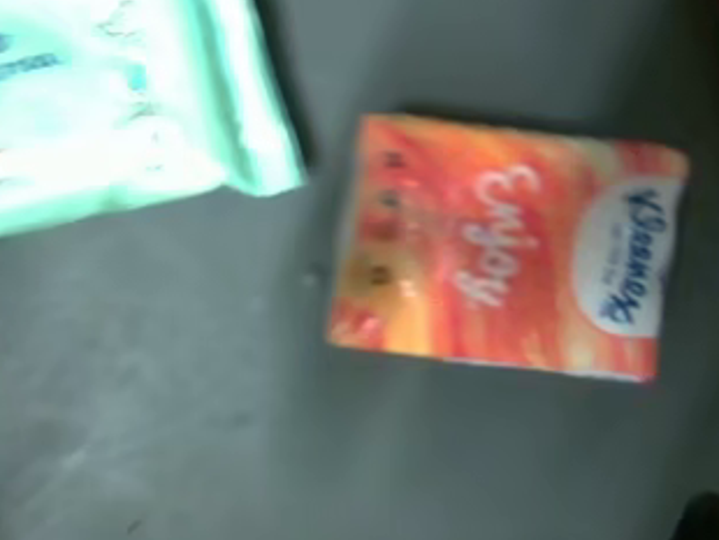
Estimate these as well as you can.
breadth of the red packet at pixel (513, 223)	70 mm
